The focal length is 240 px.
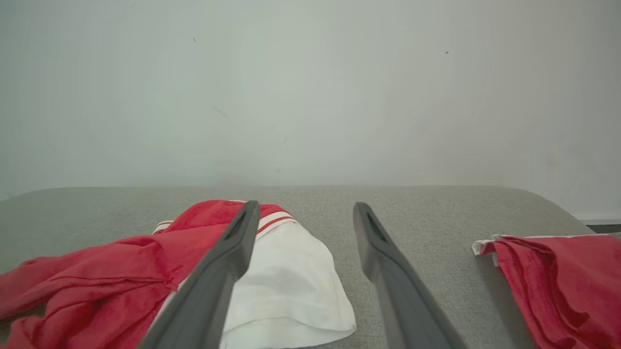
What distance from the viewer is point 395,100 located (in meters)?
0.56

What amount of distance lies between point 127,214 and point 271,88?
0.40 metres

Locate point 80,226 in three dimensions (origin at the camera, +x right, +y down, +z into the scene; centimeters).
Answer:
(-32.0, 4.5, 32.6)

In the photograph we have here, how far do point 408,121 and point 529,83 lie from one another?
10.53 inches

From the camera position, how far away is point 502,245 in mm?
213

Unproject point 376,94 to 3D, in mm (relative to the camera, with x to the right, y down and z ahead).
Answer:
(157, -233, 552)

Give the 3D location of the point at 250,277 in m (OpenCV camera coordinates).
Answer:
(-0.049, 0.070, 0.199)

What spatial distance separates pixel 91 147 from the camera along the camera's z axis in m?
0.69

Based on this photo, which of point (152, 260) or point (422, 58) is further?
point (422, 58)

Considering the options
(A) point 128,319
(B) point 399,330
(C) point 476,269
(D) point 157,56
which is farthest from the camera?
(D) point 157,56

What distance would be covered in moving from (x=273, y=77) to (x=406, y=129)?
1.132 feet

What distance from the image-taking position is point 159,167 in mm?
702

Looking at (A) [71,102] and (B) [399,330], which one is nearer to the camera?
(B) [399,330]

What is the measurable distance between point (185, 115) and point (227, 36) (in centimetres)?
22.4

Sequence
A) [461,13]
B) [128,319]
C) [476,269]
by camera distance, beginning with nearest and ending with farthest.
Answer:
[128,319] → [476,269] → [461,13]

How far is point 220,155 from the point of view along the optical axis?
66.7cm

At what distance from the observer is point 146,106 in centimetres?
61.4

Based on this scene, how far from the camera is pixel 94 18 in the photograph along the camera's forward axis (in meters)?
0.52

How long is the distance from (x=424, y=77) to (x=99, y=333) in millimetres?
653

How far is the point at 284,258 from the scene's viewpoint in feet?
0.67

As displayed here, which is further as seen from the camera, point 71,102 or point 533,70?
point 71,102

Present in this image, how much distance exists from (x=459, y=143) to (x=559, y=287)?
0.51 meters

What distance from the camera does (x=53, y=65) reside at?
581mm
